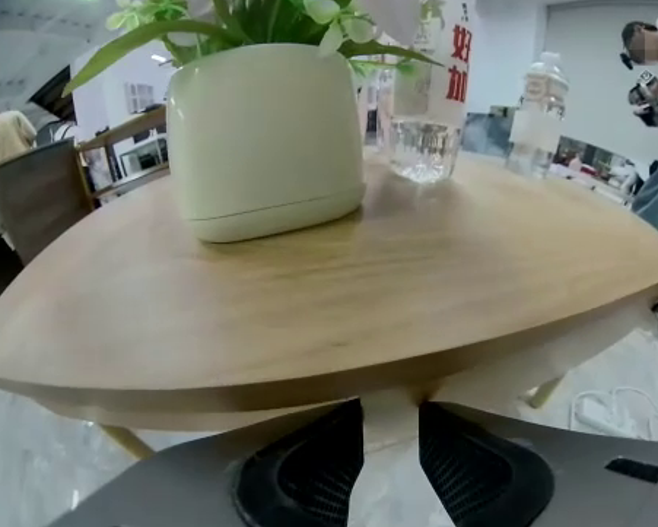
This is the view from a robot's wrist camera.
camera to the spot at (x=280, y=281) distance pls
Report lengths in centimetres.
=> 7.2 cm.
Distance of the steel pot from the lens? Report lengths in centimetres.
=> There isn't a steel pot in this view.
